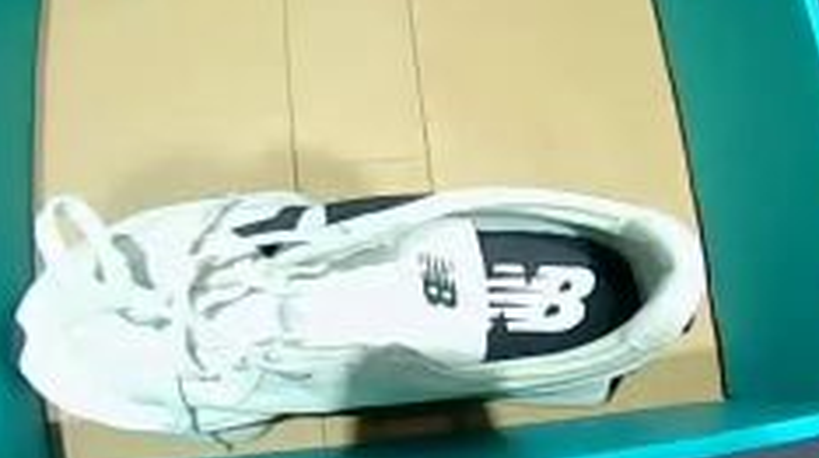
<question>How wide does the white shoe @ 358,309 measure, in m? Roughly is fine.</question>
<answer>0.07 m, roughly.</answer>
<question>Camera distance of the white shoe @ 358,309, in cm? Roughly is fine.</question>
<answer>About 26 cm.</answer>
